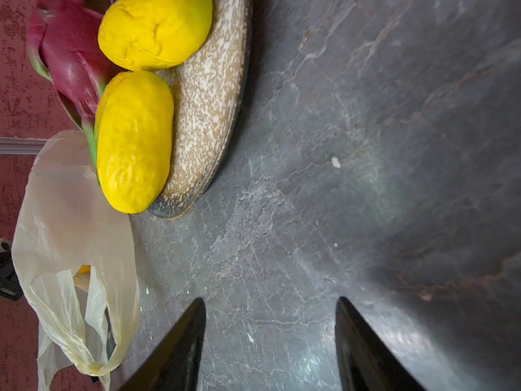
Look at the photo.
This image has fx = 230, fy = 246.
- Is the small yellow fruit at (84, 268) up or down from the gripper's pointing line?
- Down
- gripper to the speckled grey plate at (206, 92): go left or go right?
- Left
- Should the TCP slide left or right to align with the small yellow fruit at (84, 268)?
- Left
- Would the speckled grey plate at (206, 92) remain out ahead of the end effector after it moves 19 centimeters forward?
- No
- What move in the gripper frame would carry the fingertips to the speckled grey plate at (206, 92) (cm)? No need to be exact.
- 5 centimeters to the left, 7 centimeters up, 12 centimeters forward
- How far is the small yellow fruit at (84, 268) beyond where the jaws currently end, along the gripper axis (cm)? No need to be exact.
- 15 centimeters
